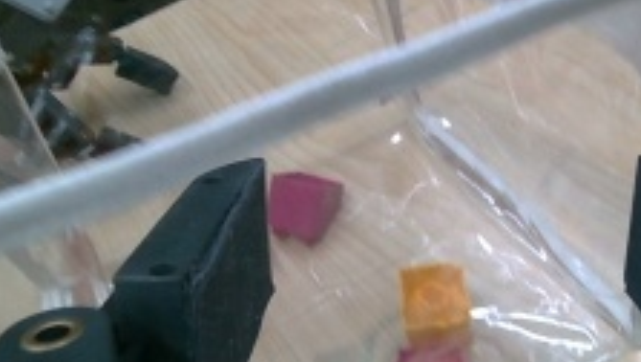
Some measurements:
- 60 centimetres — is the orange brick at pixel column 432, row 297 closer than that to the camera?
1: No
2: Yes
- 2
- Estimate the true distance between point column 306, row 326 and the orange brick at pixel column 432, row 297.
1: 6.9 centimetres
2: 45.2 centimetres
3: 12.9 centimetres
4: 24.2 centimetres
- 1
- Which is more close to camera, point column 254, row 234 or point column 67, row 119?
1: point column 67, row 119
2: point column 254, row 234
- 2
